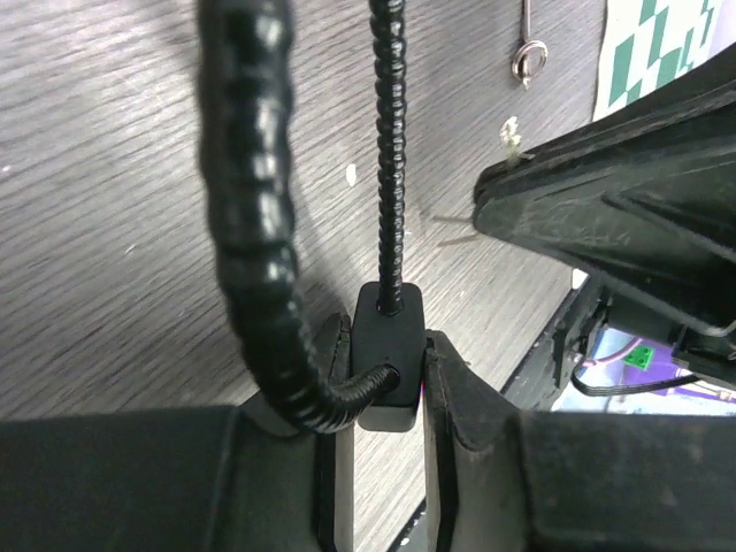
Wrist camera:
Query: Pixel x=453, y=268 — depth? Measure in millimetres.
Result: 203 mm
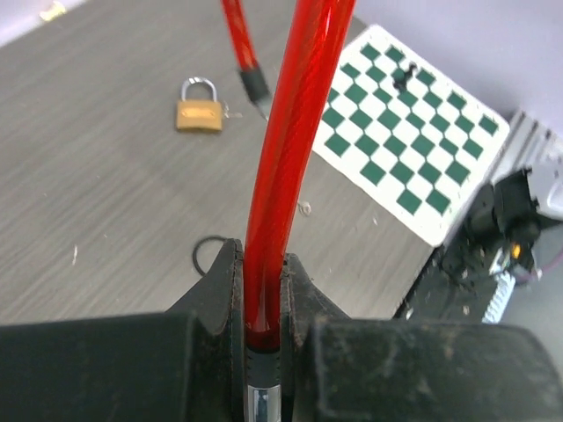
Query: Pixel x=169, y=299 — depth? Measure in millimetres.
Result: 479 mm
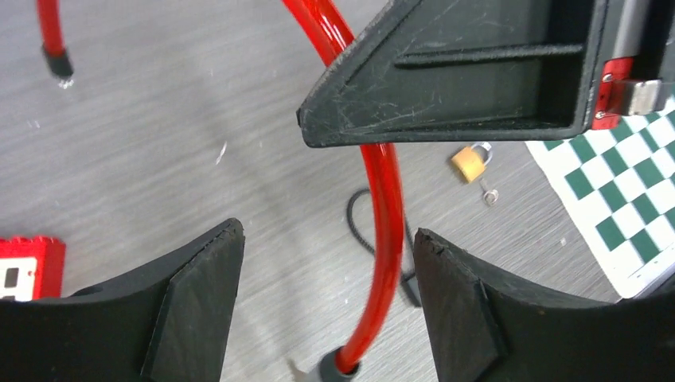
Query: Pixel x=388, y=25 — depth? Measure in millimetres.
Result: 93 mm
